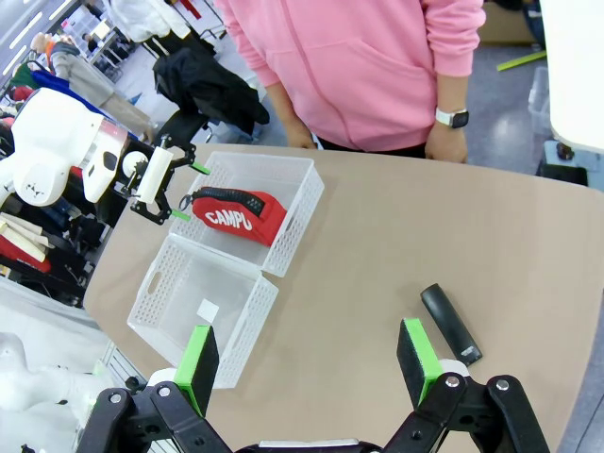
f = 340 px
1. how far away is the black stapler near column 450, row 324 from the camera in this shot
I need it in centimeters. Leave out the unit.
40.4
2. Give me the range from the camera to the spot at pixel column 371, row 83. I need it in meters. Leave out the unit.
0.546
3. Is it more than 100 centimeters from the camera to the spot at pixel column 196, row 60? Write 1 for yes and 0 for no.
1
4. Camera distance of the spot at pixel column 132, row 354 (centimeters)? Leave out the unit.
71.0
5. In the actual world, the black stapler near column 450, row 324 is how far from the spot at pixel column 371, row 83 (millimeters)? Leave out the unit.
407
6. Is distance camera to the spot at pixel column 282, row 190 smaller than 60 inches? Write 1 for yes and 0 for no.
1
